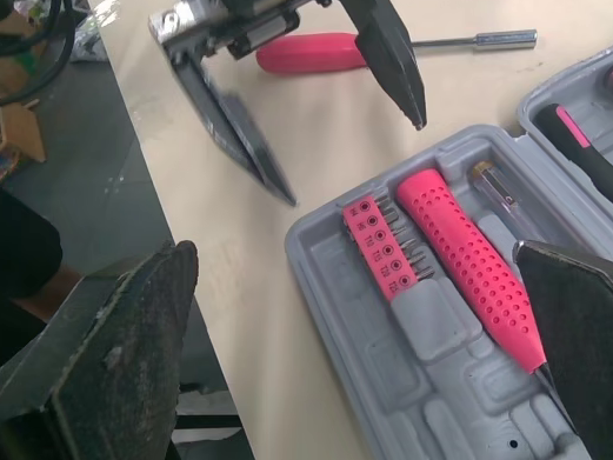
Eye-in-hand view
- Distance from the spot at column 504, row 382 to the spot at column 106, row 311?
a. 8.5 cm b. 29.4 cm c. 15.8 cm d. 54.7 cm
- c.
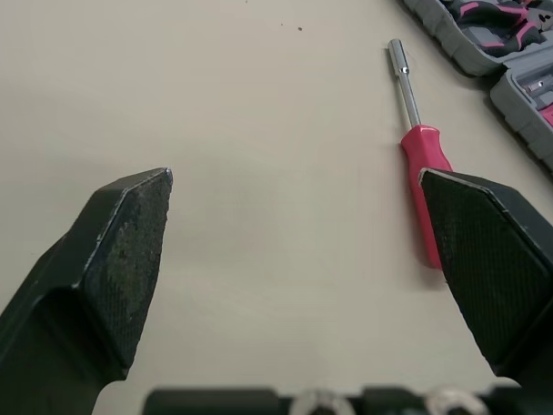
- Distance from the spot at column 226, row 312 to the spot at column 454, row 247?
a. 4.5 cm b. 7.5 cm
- b.
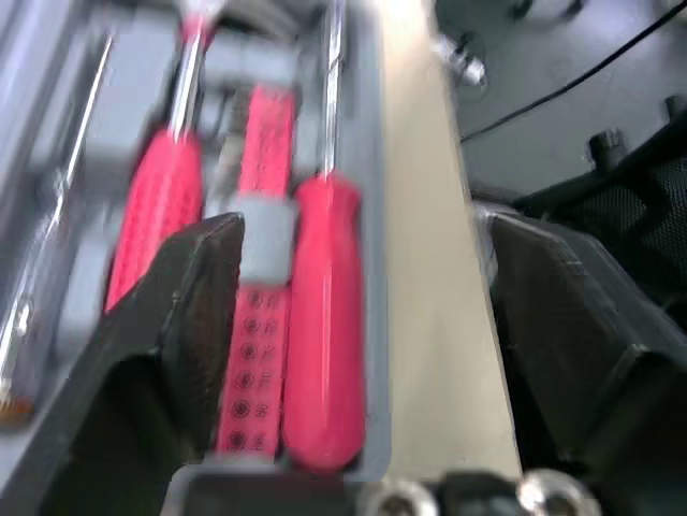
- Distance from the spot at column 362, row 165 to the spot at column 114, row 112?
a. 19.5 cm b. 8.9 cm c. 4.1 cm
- b.
